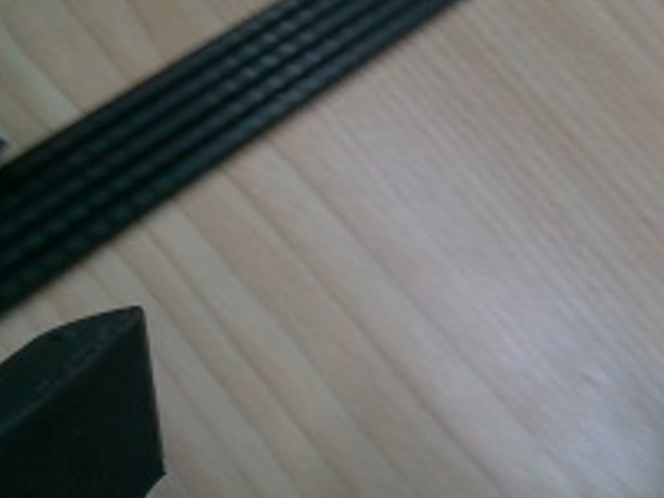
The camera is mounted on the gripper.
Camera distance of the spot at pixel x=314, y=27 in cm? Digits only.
15.6
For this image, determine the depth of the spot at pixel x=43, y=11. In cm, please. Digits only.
17.3
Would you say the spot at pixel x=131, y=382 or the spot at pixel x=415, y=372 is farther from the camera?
spot at pixel x=415, y=372
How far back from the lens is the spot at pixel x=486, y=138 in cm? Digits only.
14.4
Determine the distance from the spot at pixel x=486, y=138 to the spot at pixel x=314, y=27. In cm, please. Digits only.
4.5
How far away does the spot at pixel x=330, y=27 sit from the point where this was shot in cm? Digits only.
15.5
